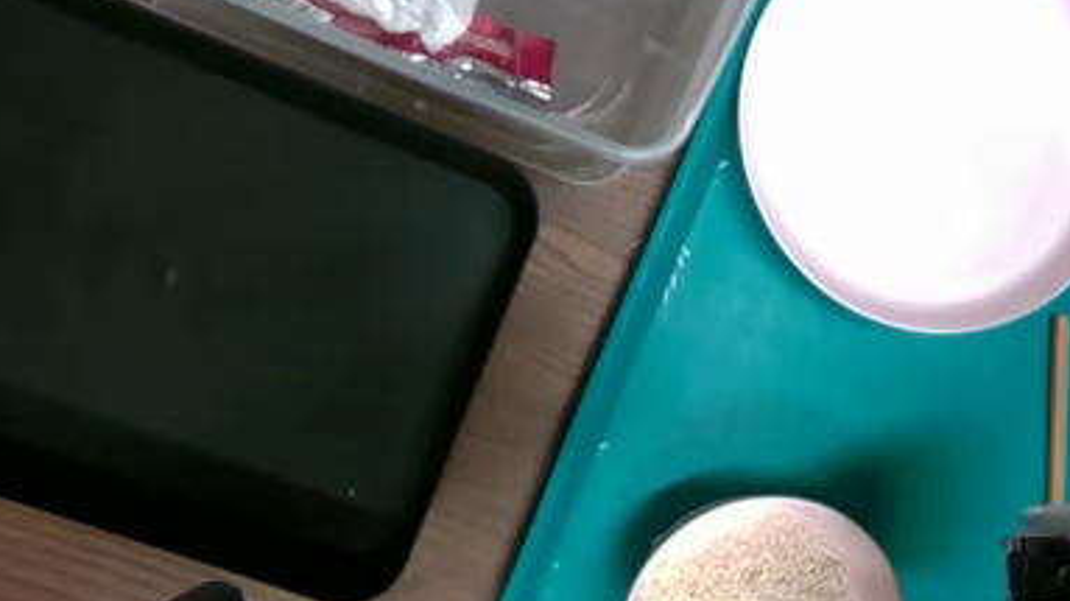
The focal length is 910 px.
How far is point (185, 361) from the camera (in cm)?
37.1
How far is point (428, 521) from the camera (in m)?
0.39
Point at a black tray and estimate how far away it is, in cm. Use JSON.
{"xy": [152, 269], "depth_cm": 36.8}
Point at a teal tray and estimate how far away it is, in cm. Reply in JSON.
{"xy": [761, 395], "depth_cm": 41.1}
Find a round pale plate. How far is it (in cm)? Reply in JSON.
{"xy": [940, 102], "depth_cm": 41.4}
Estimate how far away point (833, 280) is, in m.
0.40
